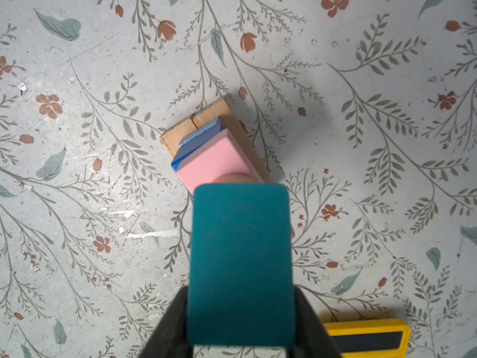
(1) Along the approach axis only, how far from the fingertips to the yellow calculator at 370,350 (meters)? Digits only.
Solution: 0.074
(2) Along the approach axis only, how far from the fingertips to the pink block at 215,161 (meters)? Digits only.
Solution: 0.046
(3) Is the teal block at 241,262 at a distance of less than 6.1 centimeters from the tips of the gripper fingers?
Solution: Yes.
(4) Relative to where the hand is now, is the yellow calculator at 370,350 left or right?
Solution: right
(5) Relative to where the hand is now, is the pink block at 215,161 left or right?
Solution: left
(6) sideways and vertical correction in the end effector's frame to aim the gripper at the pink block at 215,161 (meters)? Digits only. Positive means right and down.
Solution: [-0.010, -0.027]
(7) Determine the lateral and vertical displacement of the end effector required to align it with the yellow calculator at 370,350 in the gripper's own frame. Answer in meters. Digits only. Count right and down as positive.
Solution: [0.115, 0.168]
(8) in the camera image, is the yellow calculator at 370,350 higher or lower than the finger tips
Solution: Lower.
